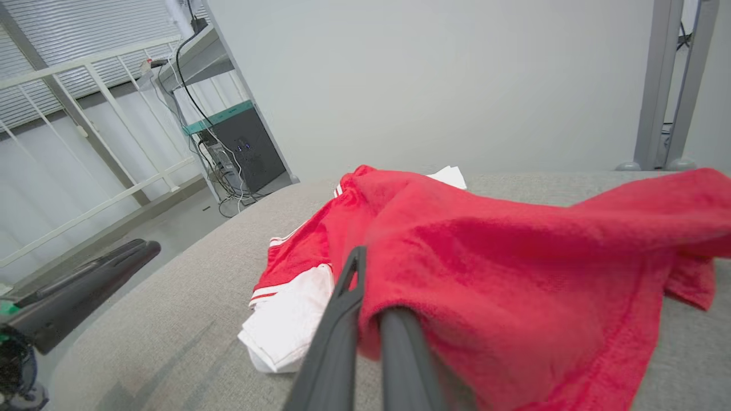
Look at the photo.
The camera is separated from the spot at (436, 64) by 57 centimeters.
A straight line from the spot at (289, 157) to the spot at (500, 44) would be 75 centimeters long.
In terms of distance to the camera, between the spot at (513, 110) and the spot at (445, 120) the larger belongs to the spot at (445, 120).
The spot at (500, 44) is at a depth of 49 centimeters.
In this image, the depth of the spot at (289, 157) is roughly 103 centimeters.
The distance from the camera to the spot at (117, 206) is 213 centimeters.
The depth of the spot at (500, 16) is 47 centimeters.
